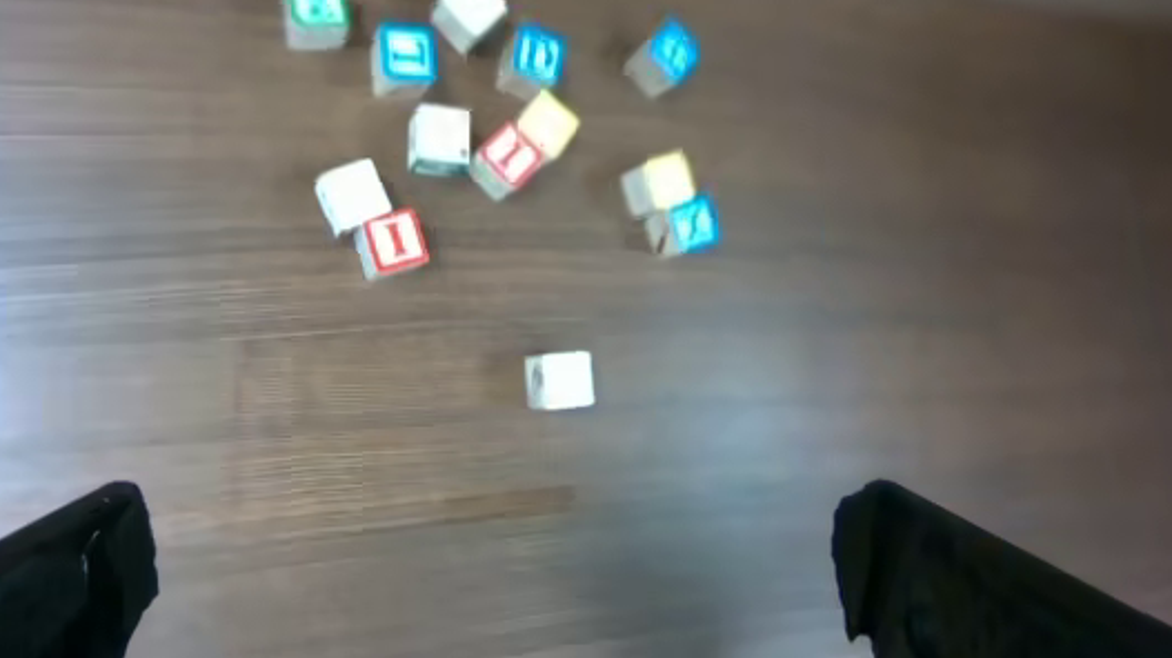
Considering only the image's vertical axis, the way the blue cube at column 403, row 43 lies from the white digit cube at column 439, row 147 is up.
Horizontal centring requires the blue cube at column 403, row 43 to move toward the right.
